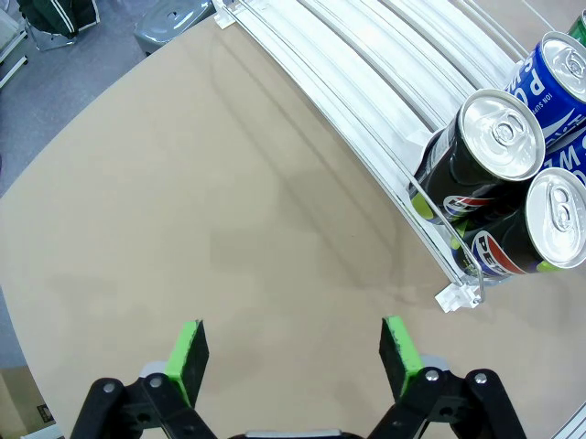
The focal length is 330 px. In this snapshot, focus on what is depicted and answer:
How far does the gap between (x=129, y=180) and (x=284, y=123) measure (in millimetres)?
160

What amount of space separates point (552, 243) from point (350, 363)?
17.6 cm

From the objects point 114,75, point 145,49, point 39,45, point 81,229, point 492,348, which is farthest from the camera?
point 39,45

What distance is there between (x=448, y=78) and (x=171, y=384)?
0.317m

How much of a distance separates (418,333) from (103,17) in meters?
2.281

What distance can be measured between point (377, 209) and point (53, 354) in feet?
1.203

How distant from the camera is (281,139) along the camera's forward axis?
28.2 cm

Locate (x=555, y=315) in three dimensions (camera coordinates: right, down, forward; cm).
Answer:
(23.8, 8.5, 22.4)

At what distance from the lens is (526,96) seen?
0.508 ft

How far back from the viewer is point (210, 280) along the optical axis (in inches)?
10.52

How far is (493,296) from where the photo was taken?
0.777 ft

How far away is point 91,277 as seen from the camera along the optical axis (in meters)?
0.281

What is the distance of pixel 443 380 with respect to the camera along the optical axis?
0.286ft

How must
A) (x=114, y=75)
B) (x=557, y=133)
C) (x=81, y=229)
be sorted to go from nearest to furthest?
(x=557, y=133), (x=81, y=229), (x=114, y=75)

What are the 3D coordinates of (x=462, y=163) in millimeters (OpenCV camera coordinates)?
(84, -29, 148)

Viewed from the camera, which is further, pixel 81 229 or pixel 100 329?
pixel 81 229

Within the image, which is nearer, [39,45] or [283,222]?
[283,222]

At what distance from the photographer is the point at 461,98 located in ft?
0.865

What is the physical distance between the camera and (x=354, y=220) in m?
0.262

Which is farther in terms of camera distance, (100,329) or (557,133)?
(100,329)

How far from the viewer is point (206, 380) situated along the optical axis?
25.2 cm

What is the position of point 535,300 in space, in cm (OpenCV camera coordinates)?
(21.2, 6.9, 23.0)

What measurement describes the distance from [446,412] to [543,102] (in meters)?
0.170
